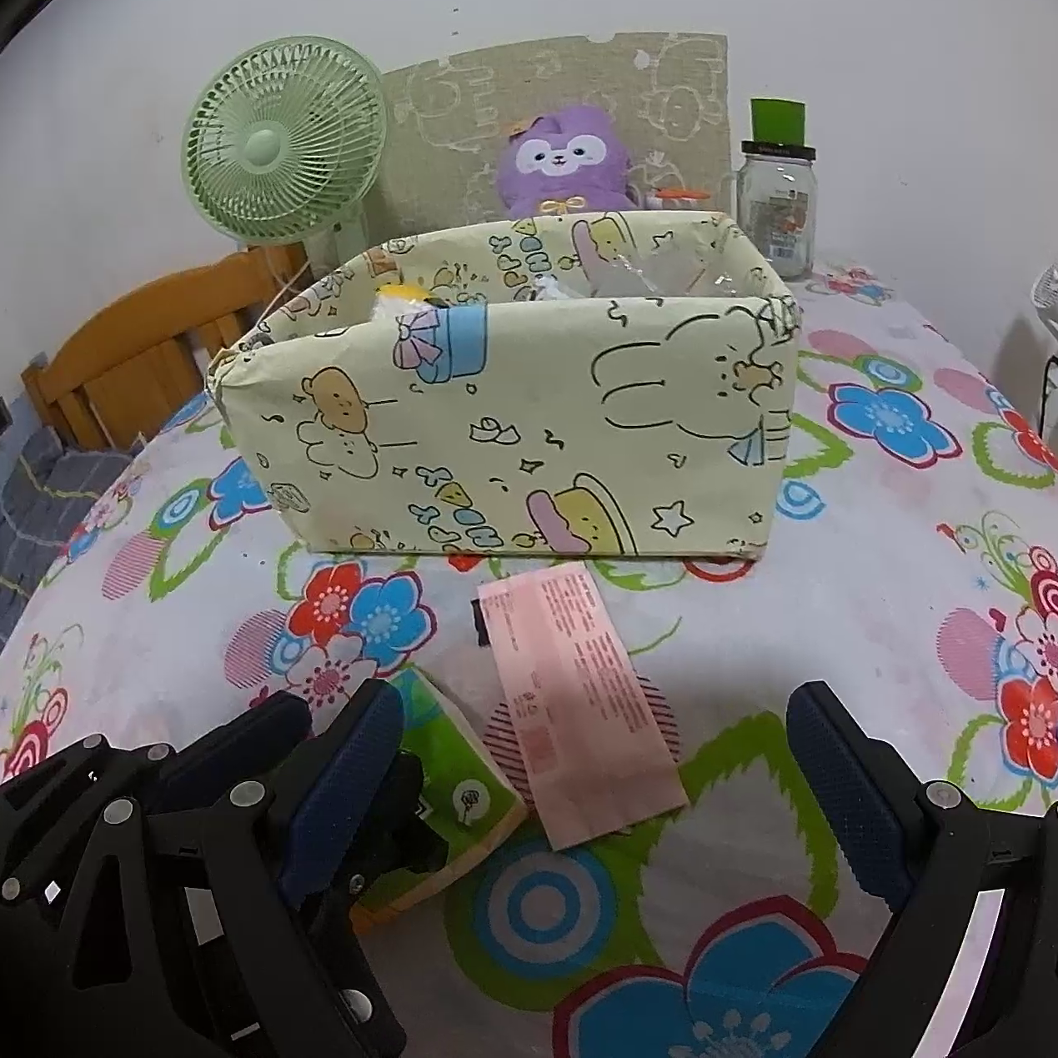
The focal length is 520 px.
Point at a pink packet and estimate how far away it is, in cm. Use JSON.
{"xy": [599, 766], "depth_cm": 13.1}
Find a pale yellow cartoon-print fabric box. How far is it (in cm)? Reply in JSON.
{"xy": [493, 423], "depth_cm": 14.5}
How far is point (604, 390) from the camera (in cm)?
13.3
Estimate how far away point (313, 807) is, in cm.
6.8
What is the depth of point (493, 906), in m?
0.108
